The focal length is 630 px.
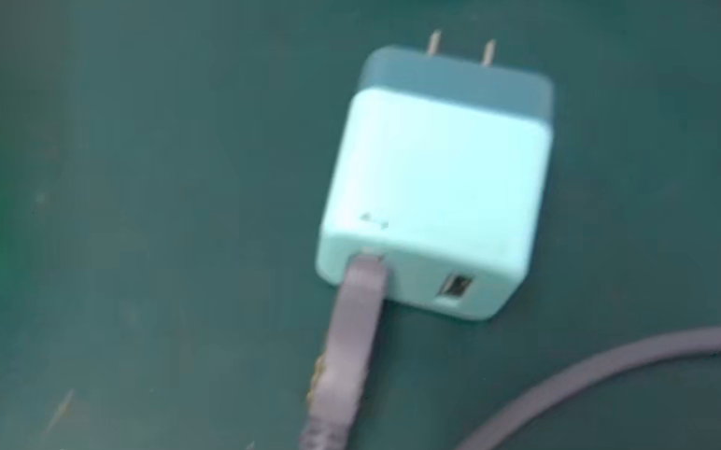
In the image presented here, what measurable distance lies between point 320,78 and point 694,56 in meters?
0.10

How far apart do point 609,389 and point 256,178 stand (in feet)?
0.29

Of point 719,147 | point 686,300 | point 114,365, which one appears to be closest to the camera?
point 114,365

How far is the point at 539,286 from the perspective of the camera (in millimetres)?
156

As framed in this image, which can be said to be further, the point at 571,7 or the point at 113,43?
the point at 571,7

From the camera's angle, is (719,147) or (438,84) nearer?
(438,84)

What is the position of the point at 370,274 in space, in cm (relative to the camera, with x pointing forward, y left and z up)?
(13.2, -0.1, -1.0)

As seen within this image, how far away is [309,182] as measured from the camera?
16.2cm

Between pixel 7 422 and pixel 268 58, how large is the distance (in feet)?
0.37

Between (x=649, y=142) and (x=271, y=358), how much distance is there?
0.11 meters

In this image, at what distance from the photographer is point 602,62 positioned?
0.19 metres

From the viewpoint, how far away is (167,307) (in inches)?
5.49

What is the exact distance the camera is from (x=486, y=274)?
0.13 m

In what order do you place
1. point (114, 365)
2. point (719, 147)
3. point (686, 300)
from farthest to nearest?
point (719, 147), point (686, 300), point (114, 365)

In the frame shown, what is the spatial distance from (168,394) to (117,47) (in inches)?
3.88

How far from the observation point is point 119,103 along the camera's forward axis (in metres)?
0.17

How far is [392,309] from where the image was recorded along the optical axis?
14.8 cm

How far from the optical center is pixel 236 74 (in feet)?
0.58

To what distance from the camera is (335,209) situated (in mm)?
132

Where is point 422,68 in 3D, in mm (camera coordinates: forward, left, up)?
(146, -11, 29)

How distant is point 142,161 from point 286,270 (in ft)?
0.16

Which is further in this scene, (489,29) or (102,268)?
(489,29)

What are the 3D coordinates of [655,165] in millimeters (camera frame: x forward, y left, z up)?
(178, -67, 11)
